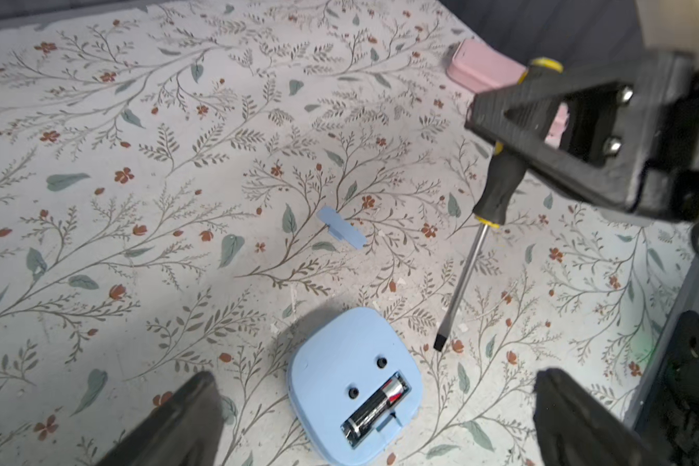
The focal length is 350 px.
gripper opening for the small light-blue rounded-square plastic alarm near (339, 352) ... 0.09 metres
